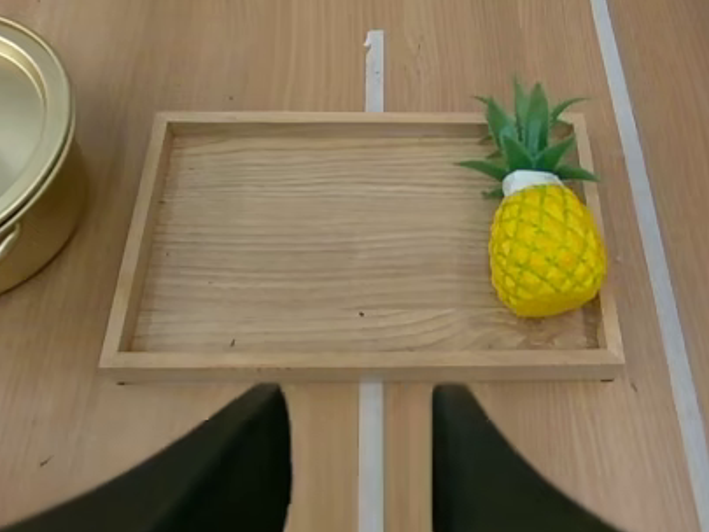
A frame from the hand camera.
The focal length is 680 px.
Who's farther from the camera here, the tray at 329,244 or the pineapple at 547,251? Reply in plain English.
My answer is the tray.
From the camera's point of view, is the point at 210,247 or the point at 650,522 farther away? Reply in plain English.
That's the point at 210,247.
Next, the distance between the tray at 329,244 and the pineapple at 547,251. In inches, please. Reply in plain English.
Approximately 5.1 in.
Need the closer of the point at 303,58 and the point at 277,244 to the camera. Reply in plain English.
The point at 277,244, by the look of it.
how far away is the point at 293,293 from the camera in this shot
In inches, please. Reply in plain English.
Maybe 14.9 in.
